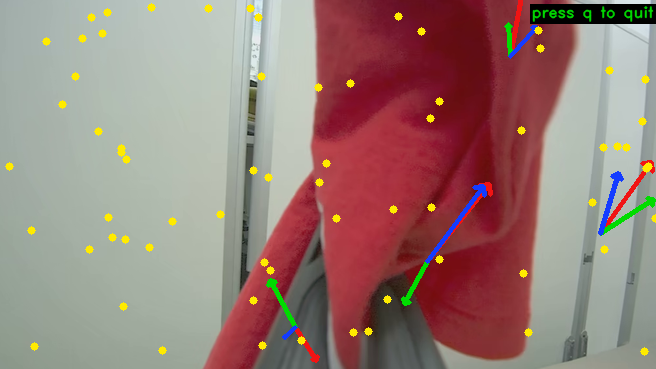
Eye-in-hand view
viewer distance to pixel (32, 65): 0.504 m
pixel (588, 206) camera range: 0.933 m
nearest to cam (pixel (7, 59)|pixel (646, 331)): Pixel (7, 59)
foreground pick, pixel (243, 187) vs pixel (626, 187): Pixel (243, 187)
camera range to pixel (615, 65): 0.847 m
